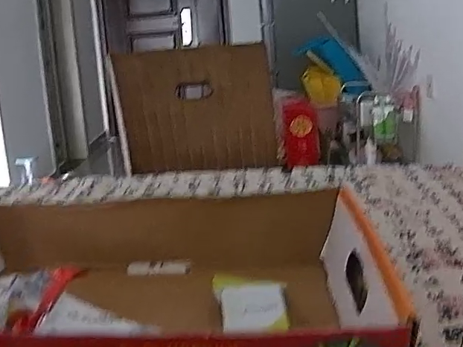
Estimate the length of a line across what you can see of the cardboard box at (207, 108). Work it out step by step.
Real size ~ 38.0 cm
Edge pixels: (116, 117), (271, 103)
Apparent size = sqrt((271 - 116)**2 + (117 - 103)**2) = 156 px
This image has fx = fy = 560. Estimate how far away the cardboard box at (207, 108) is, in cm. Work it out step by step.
Depth = focal length * real size / apparent size = 560 * 38.0 / 156 = 136.4 cm
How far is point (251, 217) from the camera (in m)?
0.469
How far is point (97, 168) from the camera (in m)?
3.928
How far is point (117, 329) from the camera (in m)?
0.361
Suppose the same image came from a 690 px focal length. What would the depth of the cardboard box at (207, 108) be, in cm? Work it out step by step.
Depth = focal length * real size / apparent size = 690 * 38.0 / 156 = 168.1 cm
